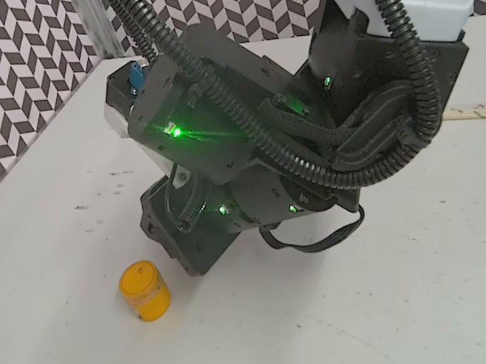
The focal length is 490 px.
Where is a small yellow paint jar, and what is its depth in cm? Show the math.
Position in the image: (143, 286)
Edges: (130, 266), (159, 317)
Size in the image = sqrt((159 - 130)**2 + (317 - 266)**2) = 59 px
True size ~ 4.5 cm
Depth = focal length * true size / size in the image = 490 * 4.5 / 59 = 37.4 cm
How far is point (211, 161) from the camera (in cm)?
27.1
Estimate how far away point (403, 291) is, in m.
0.35
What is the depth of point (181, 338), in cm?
38.4
